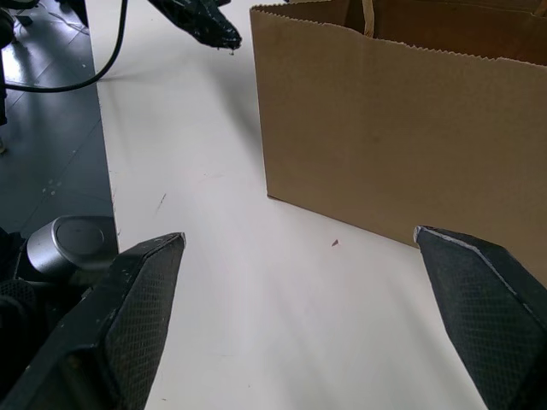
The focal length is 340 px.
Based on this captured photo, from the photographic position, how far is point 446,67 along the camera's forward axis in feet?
0.45

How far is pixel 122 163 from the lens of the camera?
0.31 m

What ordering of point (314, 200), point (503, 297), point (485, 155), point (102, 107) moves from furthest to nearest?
point (102, 107) > point (314, 200) > point (485, 155) > point (503, 297)

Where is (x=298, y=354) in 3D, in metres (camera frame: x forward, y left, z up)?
(0.210, -0.019, -0.094)

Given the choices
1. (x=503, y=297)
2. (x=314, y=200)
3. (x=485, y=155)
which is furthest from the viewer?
(x=314, y=200)

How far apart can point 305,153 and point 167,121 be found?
0.18 m

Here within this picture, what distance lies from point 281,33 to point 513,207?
14.6cm

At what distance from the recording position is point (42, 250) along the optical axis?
36.0 cm

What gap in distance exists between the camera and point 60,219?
1.260 feet

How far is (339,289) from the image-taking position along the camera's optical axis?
0.23 m

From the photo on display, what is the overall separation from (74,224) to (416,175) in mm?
371

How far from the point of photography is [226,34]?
20.2 centimetres

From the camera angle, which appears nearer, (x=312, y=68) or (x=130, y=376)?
(x=130, y=376)

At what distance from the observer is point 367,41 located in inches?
5.73

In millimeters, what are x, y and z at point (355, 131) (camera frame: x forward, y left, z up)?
(185, -48, 40)

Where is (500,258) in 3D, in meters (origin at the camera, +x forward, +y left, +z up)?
(0.071, -0.049, -0.011)

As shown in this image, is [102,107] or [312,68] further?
[102,107]

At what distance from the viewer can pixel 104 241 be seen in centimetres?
40.0

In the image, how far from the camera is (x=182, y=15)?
205mm

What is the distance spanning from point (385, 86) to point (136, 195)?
0.727ft

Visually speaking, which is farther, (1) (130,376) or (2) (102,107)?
(2) (102,107)

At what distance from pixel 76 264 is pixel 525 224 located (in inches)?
15.78

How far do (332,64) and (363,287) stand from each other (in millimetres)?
147
